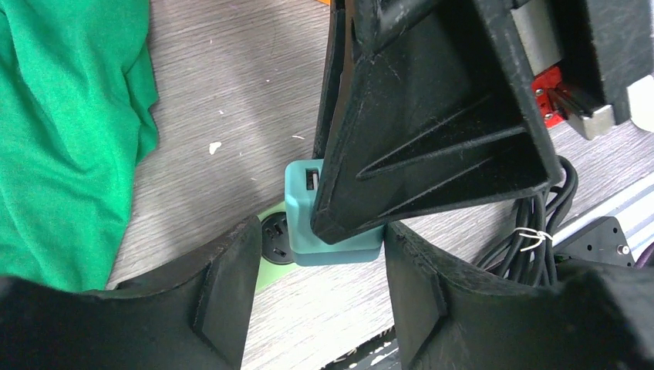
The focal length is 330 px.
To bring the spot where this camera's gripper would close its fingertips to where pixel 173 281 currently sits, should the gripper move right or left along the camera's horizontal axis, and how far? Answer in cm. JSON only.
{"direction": "left", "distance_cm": 3.4}

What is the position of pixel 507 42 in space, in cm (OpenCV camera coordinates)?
(3.4, -2.7, 6.2)

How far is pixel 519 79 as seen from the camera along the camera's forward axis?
67 mm

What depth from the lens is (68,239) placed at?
20.3 cm

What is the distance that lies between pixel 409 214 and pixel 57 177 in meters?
0.209

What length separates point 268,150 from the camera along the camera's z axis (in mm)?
260

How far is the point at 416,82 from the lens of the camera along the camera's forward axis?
3.28 inches

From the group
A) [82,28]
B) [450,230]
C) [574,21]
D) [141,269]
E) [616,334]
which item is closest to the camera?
[616,334]

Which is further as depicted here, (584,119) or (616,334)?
(584,119)

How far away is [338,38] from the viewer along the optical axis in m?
0.109

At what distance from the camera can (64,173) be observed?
197 millimetres

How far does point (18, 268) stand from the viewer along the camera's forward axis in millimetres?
194

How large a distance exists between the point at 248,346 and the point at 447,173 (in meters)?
0.213

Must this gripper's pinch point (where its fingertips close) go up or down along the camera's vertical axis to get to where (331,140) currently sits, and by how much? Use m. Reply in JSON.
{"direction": "up", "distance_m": 0.032}

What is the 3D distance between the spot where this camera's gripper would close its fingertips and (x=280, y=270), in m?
0.094

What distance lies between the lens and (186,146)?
0.245 meters

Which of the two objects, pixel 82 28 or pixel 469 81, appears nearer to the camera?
pixel 469 81

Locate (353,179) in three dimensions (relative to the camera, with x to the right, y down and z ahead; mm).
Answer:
(8, -2, 105)

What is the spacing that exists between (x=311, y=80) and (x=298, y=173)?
0.164 metres

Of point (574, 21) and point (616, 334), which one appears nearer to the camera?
point (616, 334)

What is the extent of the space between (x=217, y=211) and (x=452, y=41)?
210 mm

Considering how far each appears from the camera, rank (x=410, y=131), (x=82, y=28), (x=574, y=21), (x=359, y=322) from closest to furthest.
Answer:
(x=574, y=21), (x=410, y=131), (x=82, y=28), (x=359, y=322)

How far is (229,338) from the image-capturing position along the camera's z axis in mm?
99

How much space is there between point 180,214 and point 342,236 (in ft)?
0.531

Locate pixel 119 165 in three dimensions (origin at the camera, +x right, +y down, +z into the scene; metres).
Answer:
(-0.128, -0.014, 0.204)

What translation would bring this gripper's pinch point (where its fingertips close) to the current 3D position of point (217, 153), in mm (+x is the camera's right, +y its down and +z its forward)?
(-79, -44, 101)

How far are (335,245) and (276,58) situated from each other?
7.36 inches
